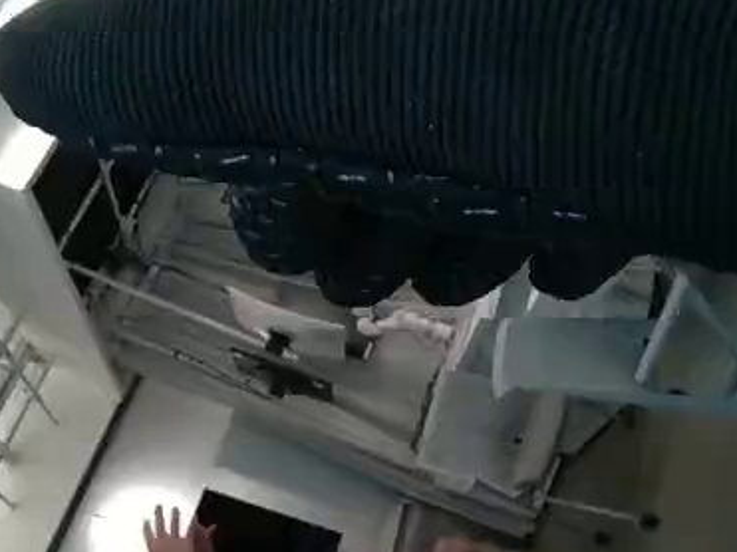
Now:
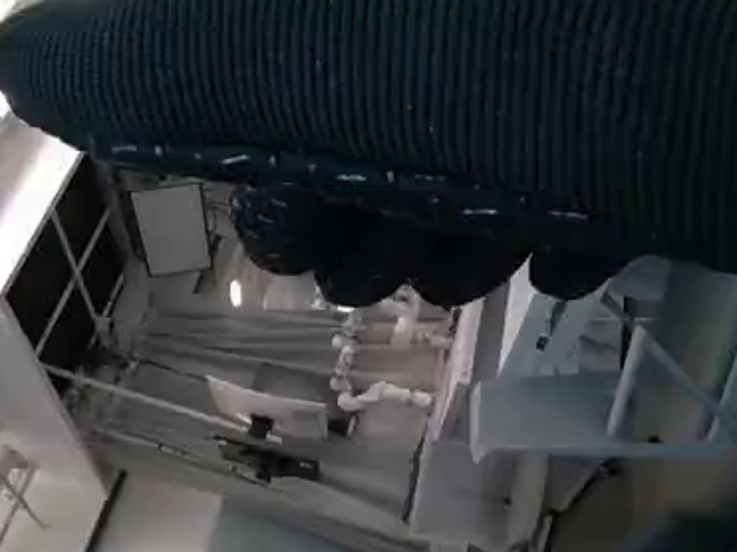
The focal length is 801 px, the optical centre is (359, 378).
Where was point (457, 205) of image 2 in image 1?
on the gripper
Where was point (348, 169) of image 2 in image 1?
on the gripper
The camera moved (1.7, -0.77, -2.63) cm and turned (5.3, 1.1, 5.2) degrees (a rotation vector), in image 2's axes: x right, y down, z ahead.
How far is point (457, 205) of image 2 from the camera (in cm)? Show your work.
In image 1: it moves with the camera, so can't triangulate
Estimated depth ≈ 9.1 cm
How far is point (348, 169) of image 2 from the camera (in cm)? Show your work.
In image 1: it moves with the camera, so can't triangulate
Estimated depth ≈ 9.0 cm
